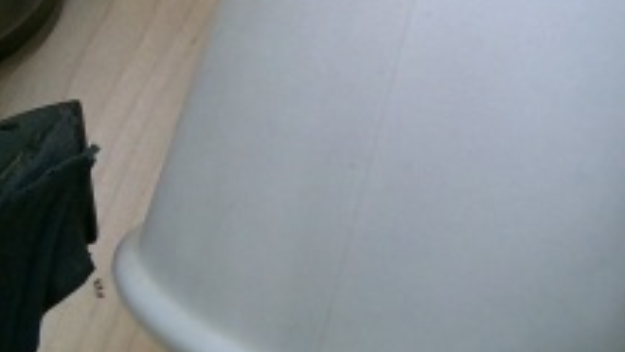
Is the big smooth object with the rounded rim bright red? No, it is white or pale grey.
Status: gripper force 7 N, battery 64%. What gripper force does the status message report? The reported gripper force is 7 N.
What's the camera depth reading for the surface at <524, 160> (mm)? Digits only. 53
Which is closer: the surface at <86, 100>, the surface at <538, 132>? surface at <538, 132>
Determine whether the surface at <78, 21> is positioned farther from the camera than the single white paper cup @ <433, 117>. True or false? true
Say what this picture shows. It is a blurry close-up of what looks like a white paper cup on a light wooden surface, with a dark, rough-edged object at the left.
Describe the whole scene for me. A pale, smooth object with a rounded rim and a faint seam, much like a paper cup, fills most of the view. It is over a light wood-grain surface. A dark, ragged-edged piece comes in from the left, and part of another dark object shows in the top left corner.
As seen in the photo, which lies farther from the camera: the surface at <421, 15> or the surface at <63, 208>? surface at <63, 208>
